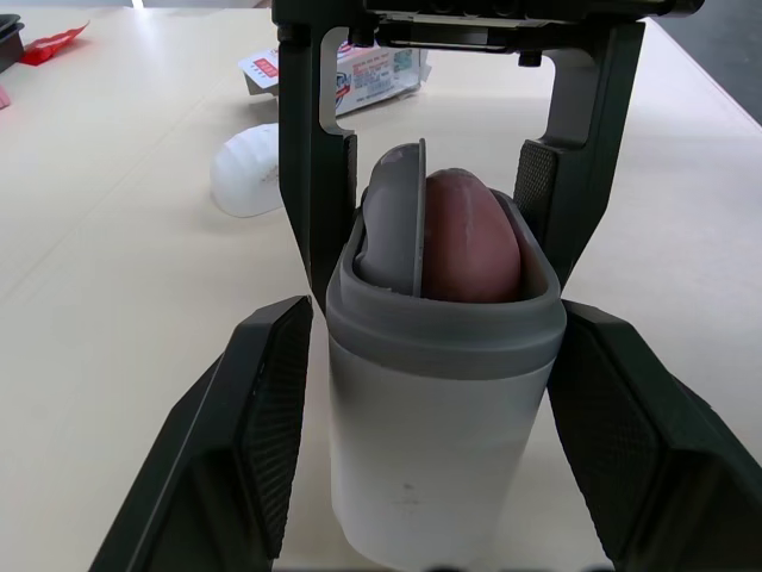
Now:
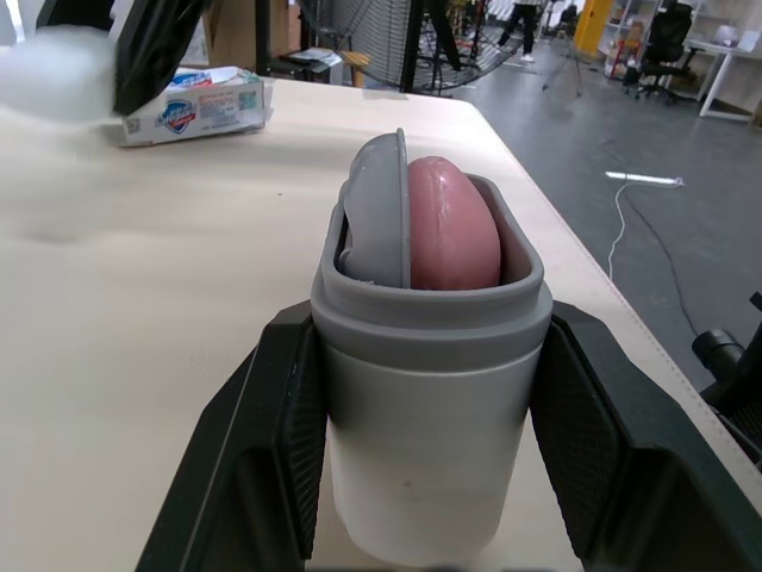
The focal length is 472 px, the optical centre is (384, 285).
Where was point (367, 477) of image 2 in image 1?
on the gripper
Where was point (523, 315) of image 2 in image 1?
on the gripper
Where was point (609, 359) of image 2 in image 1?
on the gripper
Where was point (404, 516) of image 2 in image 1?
moved
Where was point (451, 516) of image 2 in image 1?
moved
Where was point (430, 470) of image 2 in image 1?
moved
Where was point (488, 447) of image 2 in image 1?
on the gripper
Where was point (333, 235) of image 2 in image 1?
on the gripper
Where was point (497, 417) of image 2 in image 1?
on the gripper
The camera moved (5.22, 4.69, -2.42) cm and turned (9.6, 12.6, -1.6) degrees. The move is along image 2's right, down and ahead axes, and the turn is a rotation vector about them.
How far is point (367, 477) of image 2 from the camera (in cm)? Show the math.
Same point in image 1: it moves with the camera, so can't triangulate
Estimated depth ~ 8.8 cm
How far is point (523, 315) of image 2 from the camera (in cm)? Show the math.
Same point in image 1: it moves with the camera, so can't triangulate
Estimated depth ~ 7.3 cm
